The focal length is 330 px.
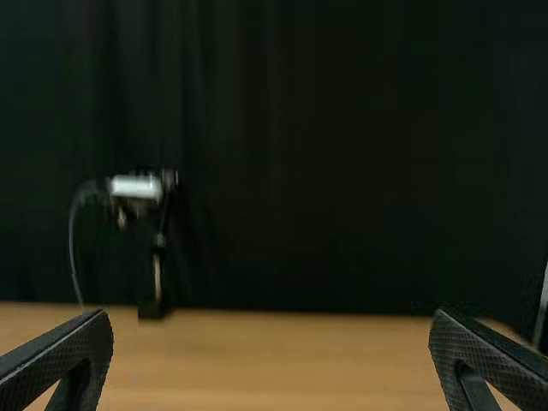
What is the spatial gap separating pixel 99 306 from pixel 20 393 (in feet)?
2.598

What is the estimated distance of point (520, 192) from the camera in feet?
2.312

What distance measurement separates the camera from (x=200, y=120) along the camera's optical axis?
0.716 meters

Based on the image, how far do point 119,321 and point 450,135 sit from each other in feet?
2.529

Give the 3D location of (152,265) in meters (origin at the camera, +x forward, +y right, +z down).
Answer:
(0.674, -0.235, 0.118)

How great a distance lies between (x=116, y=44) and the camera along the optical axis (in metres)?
0.698

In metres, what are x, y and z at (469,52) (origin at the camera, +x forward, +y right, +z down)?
(0.668, 0.409, -0.314)

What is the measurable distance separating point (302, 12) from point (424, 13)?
0.800 ft

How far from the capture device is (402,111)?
0.693 meters

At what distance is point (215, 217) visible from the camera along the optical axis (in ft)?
2.454

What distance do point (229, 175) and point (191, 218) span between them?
13.3 centimetres

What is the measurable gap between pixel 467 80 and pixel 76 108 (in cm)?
83.2

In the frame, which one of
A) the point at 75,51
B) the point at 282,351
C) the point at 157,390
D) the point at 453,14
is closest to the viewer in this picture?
the point at 157,390

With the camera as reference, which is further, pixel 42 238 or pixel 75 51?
pixel 42 238

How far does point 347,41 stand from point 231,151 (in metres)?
0.330

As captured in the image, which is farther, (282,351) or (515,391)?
(282,351)

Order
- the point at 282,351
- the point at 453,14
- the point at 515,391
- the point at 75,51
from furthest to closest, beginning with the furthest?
1. the point at 75,51
2. the point at 453,14
3. the point at 282,351
4. the point at 515,391

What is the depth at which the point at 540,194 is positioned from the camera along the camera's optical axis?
2.307 ft

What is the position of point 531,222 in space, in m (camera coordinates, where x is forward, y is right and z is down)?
(0.714, 0.571, 0.033)

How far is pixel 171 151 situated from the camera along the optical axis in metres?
0.730

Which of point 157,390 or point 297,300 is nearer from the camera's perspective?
point 157,390

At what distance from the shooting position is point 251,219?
0.745m

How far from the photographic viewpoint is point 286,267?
0.759 metres
